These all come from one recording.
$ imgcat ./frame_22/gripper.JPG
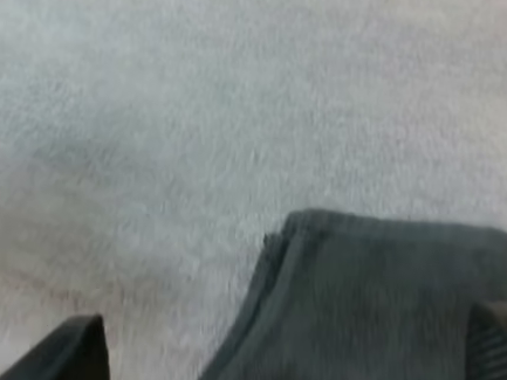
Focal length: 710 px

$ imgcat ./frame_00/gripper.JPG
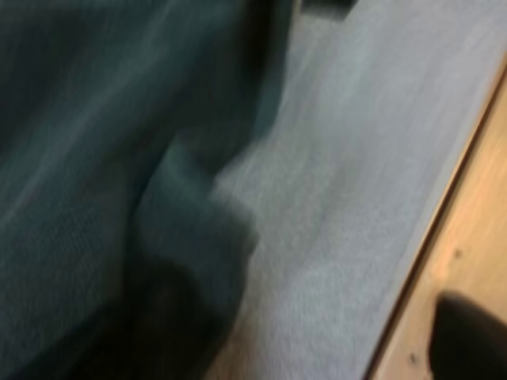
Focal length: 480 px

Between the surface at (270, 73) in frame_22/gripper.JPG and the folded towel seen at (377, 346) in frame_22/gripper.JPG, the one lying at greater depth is the surface at (270, 73) in frame_22/gripper.JPG.
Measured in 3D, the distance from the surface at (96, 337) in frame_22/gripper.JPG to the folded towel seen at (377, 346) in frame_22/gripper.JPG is 29.5 centimeters.
